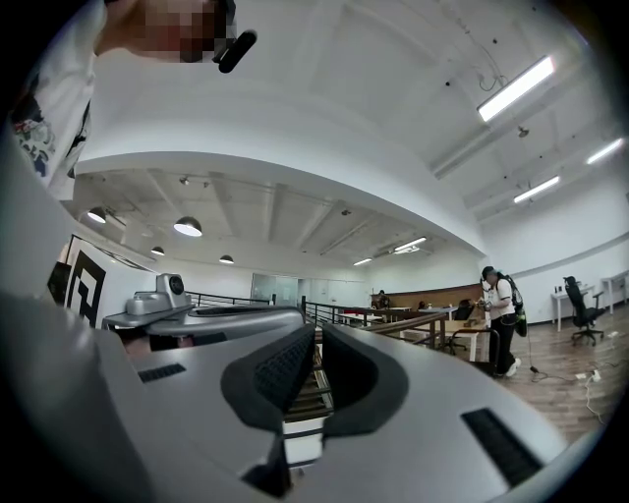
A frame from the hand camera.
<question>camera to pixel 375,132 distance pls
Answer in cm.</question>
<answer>Roughly 178.6cm.</answer>
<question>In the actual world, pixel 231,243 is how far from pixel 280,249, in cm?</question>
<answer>Roughly 222.0cm.</answer>
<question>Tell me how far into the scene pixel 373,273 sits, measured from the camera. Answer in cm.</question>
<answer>Roughly 741.9cm.</answer>
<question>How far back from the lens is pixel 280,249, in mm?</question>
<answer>Roughly 6687mm.</answer>
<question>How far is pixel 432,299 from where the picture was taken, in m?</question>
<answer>Roughly 4.401m.</answer>
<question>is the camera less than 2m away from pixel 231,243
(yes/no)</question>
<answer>No.</answer>
